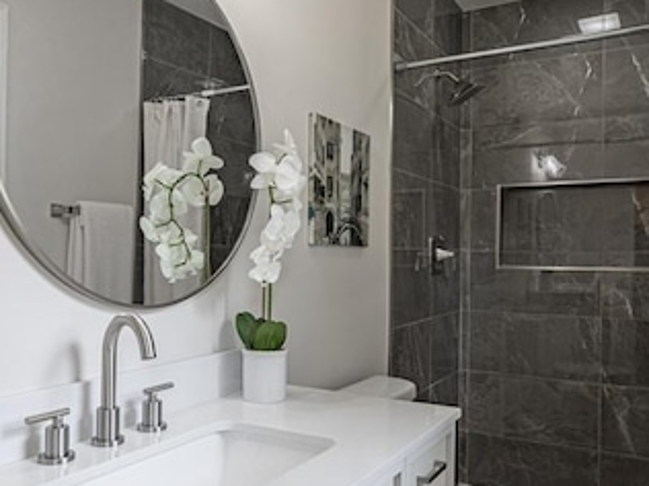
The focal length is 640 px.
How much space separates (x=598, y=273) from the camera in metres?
2.89

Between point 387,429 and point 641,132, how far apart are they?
217 cm

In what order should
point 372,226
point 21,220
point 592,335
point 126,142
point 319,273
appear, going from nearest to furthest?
point 21,220 < point 126,142 < point 319,273 < point 372,226 < point 592,335

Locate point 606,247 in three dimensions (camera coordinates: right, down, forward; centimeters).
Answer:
(127, 2, 288)

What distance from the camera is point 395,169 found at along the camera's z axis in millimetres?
2473

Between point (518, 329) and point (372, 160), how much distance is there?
4.15ft

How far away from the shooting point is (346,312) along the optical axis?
2094 millimetres

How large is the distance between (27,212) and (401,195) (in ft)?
5.41

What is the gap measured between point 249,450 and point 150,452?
0.22 metres

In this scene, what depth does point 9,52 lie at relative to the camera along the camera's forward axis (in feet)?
3.46

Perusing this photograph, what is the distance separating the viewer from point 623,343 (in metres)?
2.82

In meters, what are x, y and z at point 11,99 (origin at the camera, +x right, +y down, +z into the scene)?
(-0.51, -0.23, 1.06)

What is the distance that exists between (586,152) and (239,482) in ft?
7.65

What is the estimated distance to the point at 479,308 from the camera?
3.15m

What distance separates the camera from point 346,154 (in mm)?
2116

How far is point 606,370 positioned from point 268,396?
1.99 metres

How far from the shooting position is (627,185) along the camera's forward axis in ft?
9.34

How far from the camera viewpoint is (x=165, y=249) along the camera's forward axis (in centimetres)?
136

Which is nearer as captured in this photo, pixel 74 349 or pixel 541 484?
pixel 74 349

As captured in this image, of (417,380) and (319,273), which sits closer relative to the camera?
(319,273)

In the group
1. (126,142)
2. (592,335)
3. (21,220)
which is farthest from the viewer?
(592,335)

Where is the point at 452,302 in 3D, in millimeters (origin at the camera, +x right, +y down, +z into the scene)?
(619, 288, 3085)

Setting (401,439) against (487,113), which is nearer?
(401,439)
